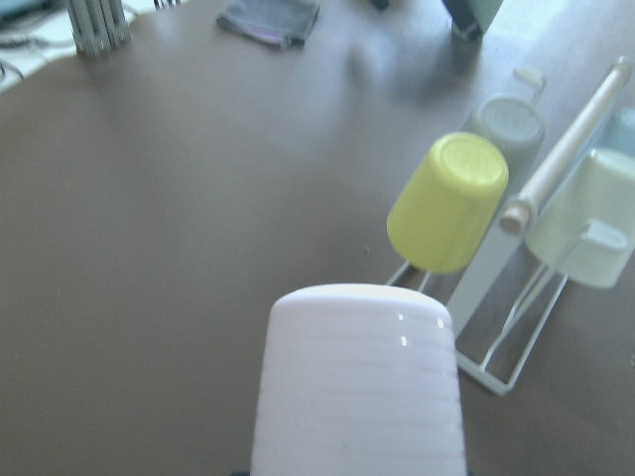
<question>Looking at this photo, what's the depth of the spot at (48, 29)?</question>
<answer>82.2 cm</answer>
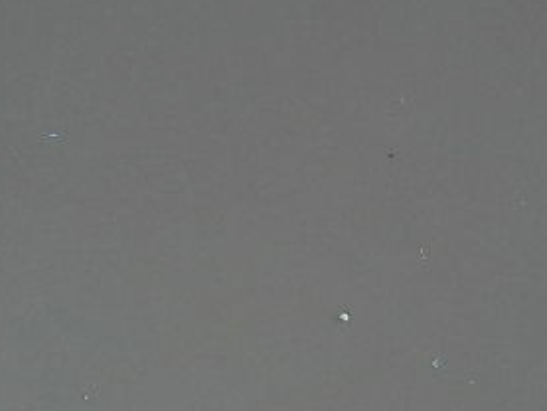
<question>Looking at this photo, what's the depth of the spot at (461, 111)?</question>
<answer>33.0 cm</answer>
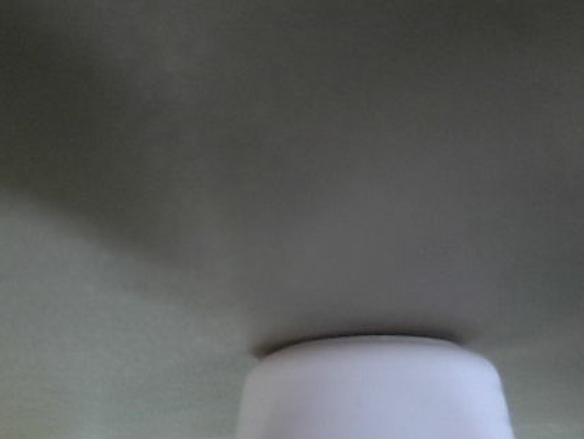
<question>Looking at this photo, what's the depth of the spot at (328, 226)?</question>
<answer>7.6 cm</answer>
